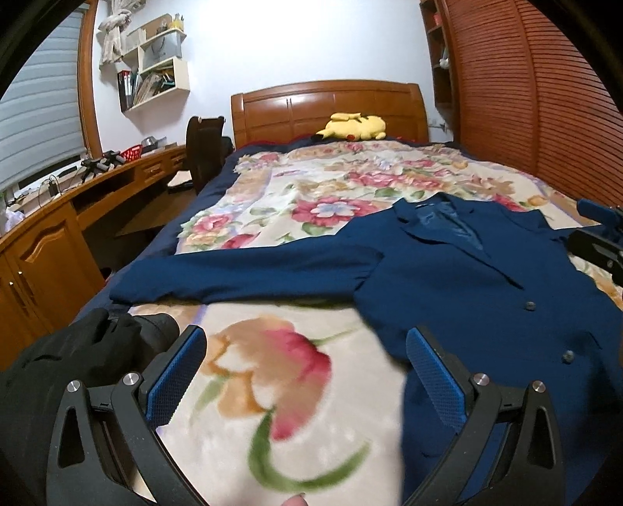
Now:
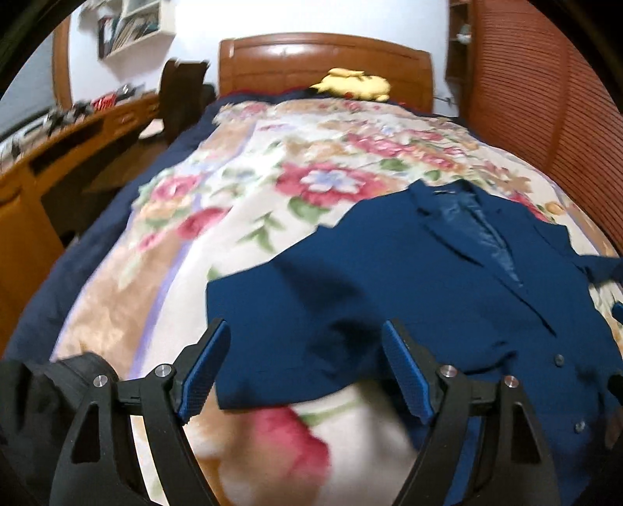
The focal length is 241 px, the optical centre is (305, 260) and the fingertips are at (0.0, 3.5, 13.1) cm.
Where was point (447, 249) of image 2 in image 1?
[420, 241]
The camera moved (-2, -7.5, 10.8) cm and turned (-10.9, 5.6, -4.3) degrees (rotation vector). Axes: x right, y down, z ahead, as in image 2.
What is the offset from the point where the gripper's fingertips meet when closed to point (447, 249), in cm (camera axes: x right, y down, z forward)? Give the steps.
Match in image 1: (420, 241)
Lens distortion: too large to triangulate
Depth by eye ≈ 26.0 cm
Right of the camera ≈ 17.4 cm
Down from the camera ≈ -1.4 cm
From the fingertips = (right, down, depth) - fingertips = (17.4, -1.4, 26.0) - (0.0, 3.5, 13.1) = (17.4, -4.9, 12.9) cm
If I closed now, would that point be between the fingertips? no
